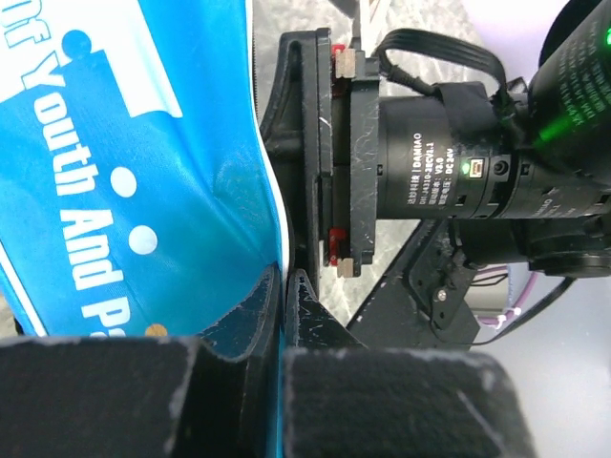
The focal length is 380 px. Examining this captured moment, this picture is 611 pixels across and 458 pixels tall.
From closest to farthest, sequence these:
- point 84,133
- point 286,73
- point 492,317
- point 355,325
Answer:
1. point 286,73
2. point 84,133
3. point 355,325
4. point 492,317

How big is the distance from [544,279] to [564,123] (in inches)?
16.91

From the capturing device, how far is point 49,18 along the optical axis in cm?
15.0

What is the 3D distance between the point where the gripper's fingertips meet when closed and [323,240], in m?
0.022

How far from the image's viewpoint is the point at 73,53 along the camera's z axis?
15.1cm

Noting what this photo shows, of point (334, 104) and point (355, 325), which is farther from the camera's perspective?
point (355, 325)

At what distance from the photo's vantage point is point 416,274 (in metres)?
0.325

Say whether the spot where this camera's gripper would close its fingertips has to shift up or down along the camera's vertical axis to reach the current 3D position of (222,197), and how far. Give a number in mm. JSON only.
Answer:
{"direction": "up", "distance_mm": 32}

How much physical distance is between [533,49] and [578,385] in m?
0.448

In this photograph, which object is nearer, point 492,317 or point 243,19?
point 243,19

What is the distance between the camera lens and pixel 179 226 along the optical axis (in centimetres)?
15.7

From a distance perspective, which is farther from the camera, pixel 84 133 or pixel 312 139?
pixel 84 133

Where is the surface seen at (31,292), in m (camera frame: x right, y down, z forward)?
(-0.112, 0.025, 0.151)

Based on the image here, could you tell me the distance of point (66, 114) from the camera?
0.501ft

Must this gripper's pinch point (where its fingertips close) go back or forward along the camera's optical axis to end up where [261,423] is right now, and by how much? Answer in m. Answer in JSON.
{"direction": "back", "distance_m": 0.085}

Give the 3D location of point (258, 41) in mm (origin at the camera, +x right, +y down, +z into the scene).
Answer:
(-34, -142, 277)

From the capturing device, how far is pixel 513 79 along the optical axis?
1.709 feet

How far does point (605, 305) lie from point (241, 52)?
0.681 metres

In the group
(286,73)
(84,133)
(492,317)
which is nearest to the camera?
(286,73)

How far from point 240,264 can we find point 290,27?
22.6cm

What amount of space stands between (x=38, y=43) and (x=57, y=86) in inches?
0.72

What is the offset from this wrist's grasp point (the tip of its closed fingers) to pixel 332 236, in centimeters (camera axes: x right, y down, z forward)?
(1.8, -1.6, 0.7)

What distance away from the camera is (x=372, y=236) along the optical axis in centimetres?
15.0

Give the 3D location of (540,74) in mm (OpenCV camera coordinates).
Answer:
(80, -53, 124)

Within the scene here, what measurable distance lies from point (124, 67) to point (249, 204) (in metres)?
0.076

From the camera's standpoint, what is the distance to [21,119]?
15.1 centimetres

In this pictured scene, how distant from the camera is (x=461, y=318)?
14.09 inches
